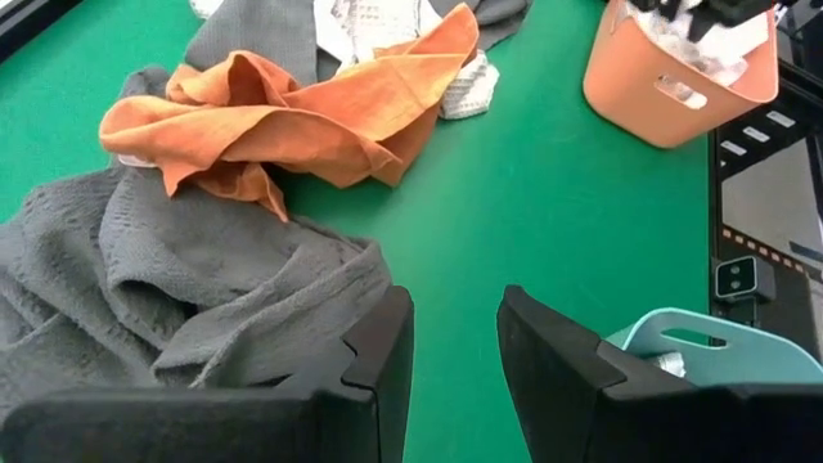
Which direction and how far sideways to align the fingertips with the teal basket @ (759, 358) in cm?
right 25.6 cm

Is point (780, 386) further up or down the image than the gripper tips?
down

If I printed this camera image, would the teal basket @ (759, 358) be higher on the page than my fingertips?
no

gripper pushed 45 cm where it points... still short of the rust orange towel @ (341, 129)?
no

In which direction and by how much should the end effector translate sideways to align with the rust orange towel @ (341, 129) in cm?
left 6.2 cm

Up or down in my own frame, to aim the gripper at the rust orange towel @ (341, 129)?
up

